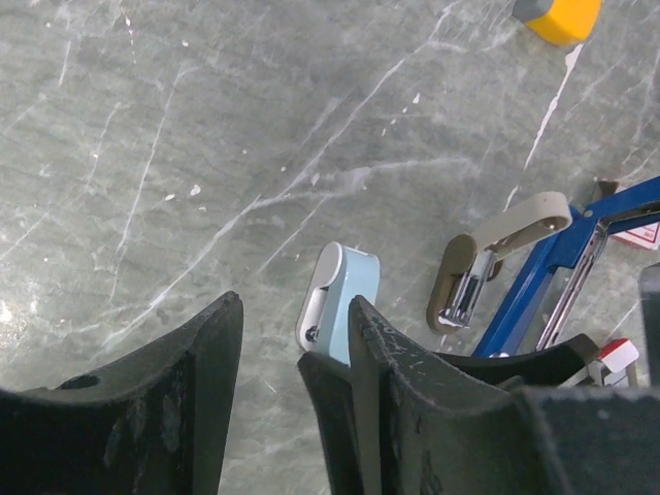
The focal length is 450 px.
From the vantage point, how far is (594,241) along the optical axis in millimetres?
314

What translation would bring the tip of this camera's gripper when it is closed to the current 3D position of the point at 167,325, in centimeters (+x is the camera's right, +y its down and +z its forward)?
(-7.4, 2.3, 8.2)

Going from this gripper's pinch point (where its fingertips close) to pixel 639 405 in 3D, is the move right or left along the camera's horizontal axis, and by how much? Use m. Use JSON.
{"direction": "right", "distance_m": 0.035}

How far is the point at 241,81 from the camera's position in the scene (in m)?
0.230

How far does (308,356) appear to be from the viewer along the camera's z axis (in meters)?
0.223

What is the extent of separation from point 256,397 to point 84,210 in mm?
138

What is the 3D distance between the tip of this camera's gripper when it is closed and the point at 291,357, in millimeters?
124

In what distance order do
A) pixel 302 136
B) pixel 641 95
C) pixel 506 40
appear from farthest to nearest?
1. pixel 641 95
2. pixel 506 40
3. pixel 302 136

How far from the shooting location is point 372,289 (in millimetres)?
241

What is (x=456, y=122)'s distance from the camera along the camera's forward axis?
289 mm

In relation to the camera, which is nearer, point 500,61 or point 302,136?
point 302,136

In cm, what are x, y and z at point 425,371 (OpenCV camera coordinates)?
(1.8, 2.3, 8.4)

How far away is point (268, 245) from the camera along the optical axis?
248 millimetres

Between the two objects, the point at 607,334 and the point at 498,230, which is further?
the point at 607,334

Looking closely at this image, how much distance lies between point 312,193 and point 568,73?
0.701 feet

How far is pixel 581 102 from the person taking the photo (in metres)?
0.332

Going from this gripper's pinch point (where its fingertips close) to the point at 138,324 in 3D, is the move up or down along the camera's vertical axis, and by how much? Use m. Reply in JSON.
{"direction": "down", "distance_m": 0.021}

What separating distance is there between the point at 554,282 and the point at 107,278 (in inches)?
11.26

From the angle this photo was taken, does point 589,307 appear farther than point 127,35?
Yes

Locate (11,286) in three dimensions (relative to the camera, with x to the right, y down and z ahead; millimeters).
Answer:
(-148, 18, 199)

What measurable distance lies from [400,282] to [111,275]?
16.9 cm

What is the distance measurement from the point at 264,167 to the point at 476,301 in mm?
160

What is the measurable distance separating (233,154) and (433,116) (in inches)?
5.08

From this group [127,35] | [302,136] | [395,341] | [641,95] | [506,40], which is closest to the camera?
[395,341]

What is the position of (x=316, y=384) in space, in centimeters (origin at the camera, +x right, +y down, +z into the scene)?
(-0.7, 6.7, 21.7)

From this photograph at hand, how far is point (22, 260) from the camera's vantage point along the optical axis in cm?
19.9

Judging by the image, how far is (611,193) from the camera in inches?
13.49
